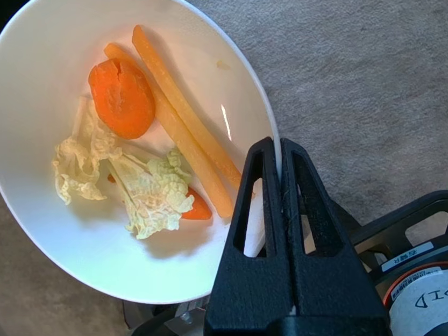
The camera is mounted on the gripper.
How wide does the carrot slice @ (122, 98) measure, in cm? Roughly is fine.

3 cm

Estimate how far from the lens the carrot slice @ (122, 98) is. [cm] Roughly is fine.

15 cm

